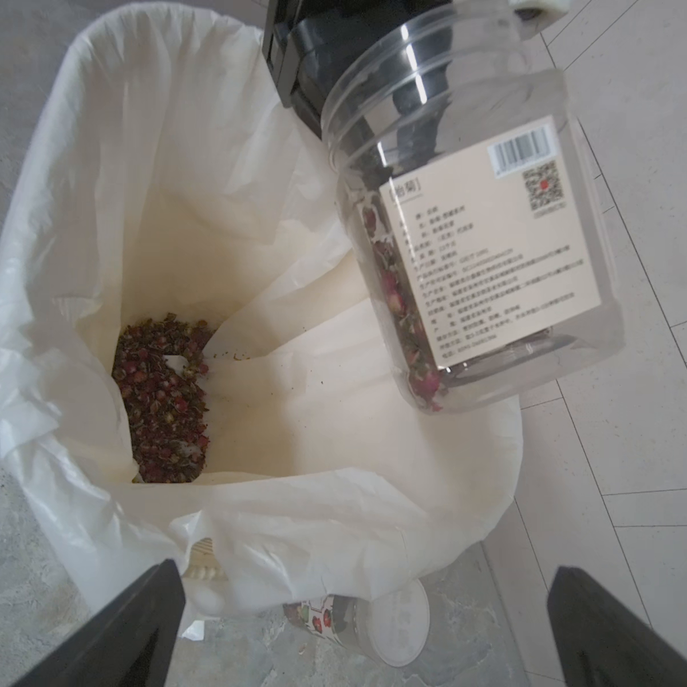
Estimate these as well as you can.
Operator: Someone says the jar located at (465, 180) is farther from the camera than the white lid located at (397, 621). Are they right?
Robot: No
Operator: If a function returns true when its first argument is nearer the camera, does `check(the white lid located at (397, 621), the jar located at (465, 180))` return true?
Robot: No
Operator: If the picture were mirrored top-to-bottom, would the white lid located at (397, 621) then sit nearer the top edge than the jar located at (465, 180)?
Robot: Yes
Operator: Scanning the photo from top to bottom, do you reach the white lid located at (397, 621) before the jar located at (465, 180)?
Robot: No
